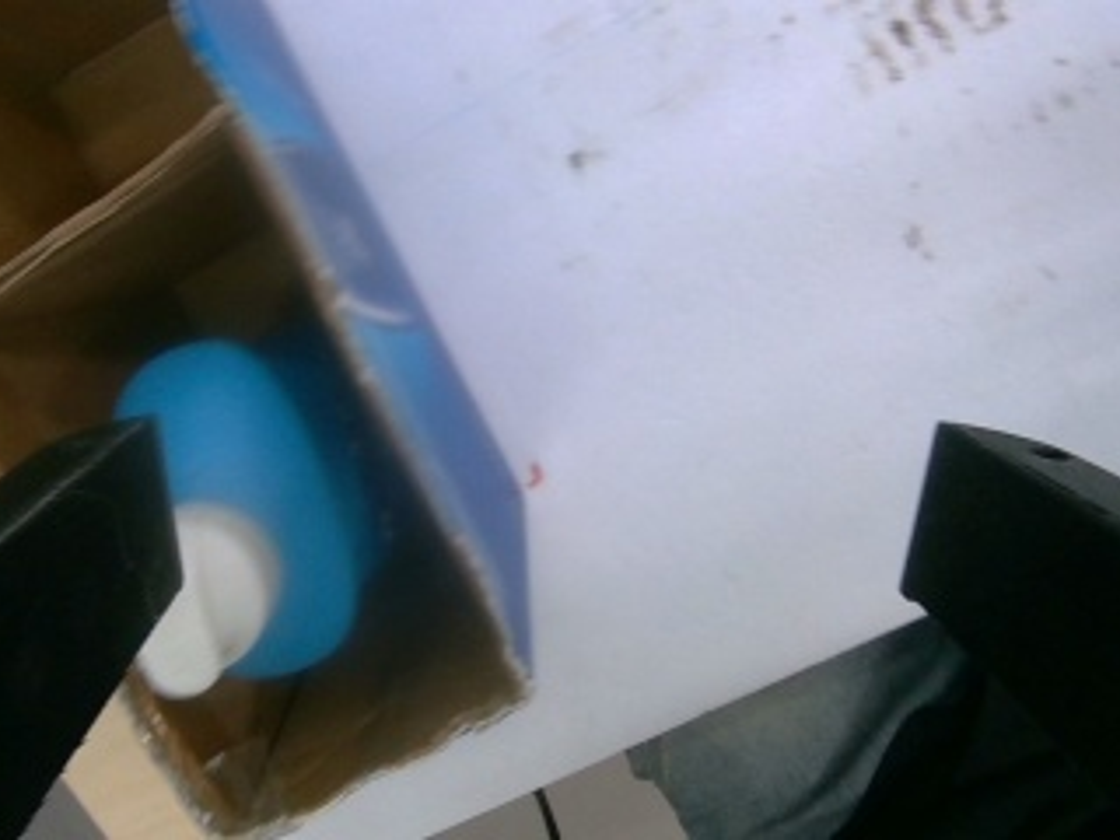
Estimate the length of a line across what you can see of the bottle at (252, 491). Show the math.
Real size ≈ 7.7 cm
Edges: (238, 343), (270, 674)
Size in pixels = √((270 - 238)² + (674 - 343)²) = 333 px
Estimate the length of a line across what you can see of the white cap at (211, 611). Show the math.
Real size ≈ 3.5 cm
Edges: (191, 694), (235, 514)
Size in pixels = √((235 - 191)² + (694 - 514)²) = 185 px
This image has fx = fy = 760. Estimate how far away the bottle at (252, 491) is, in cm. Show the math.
Depth = focal length · real size / size in pixels = 760 · 7.7 / 333 = 17.6 cm
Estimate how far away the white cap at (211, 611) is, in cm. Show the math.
Depth = focal length · real size / size in pixels = 760 · 3.5 / 185 = 14.4 cm
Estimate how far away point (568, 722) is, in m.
0.37
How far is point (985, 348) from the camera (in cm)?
32.4
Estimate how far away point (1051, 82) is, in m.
0.30
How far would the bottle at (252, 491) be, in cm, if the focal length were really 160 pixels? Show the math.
Depth = focal length · real size / size in pixels = 160 · 7.7 / 333 = 3.7 cm
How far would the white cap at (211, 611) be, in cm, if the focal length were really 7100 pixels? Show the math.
Depth = focal length · real size / size in pixels = 7100 · 3.5 / 185 = 134.3 cm
